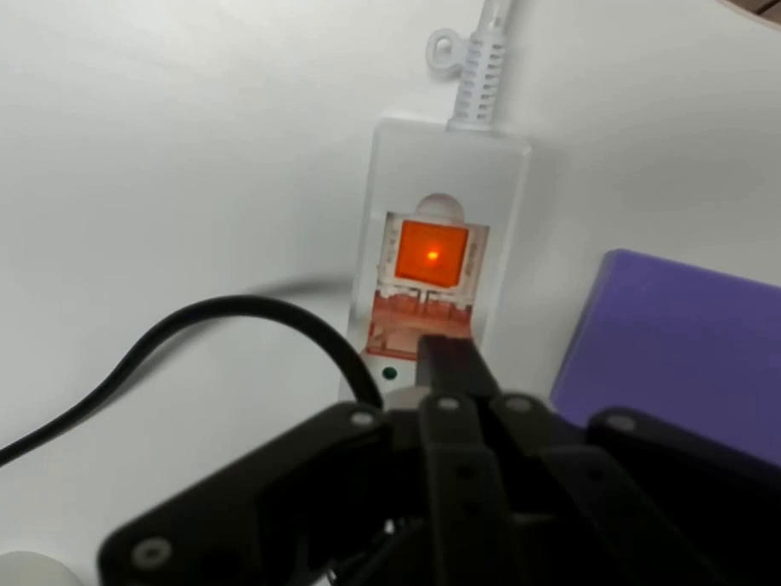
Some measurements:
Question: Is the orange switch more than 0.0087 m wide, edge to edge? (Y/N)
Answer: Y

